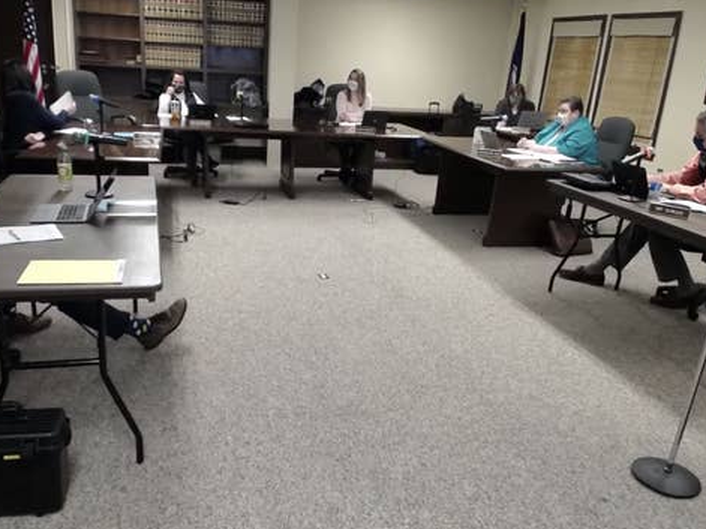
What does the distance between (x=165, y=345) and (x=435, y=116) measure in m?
6.35

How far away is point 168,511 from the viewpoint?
1912 mm

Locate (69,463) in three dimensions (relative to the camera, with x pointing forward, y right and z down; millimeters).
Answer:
(2071, -940, 662)

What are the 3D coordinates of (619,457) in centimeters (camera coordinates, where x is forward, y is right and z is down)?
(242, 97, 71)

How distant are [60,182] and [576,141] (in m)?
3.69

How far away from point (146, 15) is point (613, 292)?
614 centimetres

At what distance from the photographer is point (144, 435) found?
2.27 metres

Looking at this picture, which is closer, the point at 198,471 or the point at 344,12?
the point at 198,471

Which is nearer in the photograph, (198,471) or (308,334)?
(198,471)

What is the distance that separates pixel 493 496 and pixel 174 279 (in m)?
2.37

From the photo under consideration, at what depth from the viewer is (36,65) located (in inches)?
254

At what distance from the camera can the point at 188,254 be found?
4316mm

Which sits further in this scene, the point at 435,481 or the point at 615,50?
the point at 615,50

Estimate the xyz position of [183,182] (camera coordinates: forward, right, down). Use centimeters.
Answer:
(655, -175, -85)

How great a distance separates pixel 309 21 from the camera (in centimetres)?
848

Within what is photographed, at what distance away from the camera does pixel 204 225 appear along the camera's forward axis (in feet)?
16.5

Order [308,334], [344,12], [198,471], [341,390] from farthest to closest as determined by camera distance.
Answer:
[344,12] > [308,334] > [341,390] > [198,471]

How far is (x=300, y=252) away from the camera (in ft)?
14.9

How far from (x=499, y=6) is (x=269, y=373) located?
7.96 meters

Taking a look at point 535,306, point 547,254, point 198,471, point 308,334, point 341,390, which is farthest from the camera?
point 547,254

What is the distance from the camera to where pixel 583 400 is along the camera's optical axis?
281 centimetres

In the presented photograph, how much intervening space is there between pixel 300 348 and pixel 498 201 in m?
2.43

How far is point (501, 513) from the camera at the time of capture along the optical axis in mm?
2058
